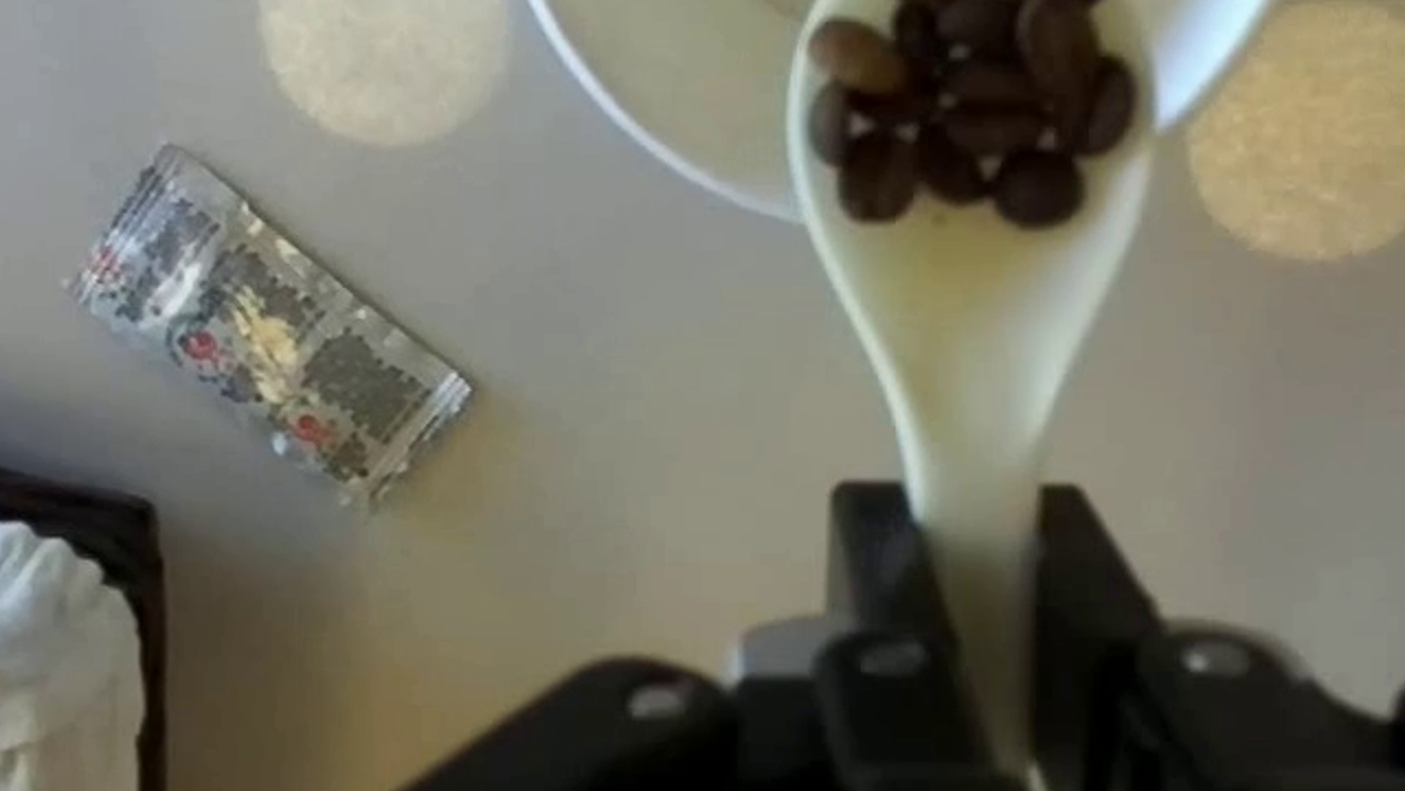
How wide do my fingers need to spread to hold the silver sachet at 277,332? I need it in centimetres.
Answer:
3.3
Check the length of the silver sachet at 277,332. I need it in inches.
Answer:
3.0
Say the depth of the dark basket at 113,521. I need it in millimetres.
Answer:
309
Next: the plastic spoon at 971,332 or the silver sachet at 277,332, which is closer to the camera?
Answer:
plastic spoon
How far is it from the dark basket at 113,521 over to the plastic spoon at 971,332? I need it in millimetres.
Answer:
205
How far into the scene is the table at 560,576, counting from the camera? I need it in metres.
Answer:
0.328
